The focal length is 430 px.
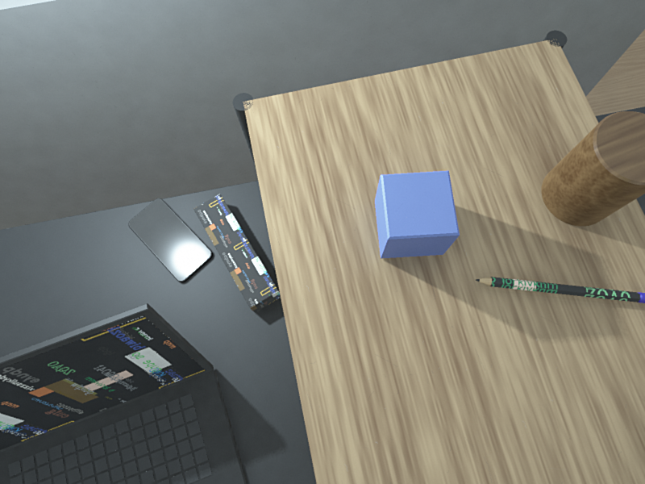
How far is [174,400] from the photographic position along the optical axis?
618mm

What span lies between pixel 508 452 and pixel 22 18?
33.35 inches

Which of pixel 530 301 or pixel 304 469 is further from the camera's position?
pixel 304 469

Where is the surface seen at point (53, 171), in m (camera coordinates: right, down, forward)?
(-0.654, -0.172, 1.047)

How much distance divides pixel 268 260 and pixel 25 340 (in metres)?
0.39

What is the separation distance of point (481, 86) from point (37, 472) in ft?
2.41

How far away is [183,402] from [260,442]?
124 millimetres

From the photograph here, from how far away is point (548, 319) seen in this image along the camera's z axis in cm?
32.5

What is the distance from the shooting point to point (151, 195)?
1253 mm

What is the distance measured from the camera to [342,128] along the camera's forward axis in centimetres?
38.2

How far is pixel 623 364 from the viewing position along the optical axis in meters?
0.31

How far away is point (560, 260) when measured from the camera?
33.9 cm

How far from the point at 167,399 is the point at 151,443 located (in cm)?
5.9

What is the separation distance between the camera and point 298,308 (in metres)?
0.33

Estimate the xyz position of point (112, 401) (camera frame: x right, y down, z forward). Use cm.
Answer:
(-29.1, 22.1, 59.6)

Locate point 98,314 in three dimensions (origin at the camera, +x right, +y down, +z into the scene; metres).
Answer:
(-0.350, 0.113, 0.673)

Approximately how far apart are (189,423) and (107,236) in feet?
1.09

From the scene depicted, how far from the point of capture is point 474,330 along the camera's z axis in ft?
1.06

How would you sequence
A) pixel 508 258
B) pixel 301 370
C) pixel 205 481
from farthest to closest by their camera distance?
pixel 205 481 → pixel 508 258 → pixel 301 370

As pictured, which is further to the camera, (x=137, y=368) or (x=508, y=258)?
(x=137, y=368)

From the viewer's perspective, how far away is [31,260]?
0.70m

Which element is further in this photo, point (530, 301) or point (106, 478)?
point (106, 478)

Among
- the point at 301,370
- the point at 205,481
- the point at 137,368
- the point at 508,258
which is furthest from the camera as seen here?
the point at 205,481
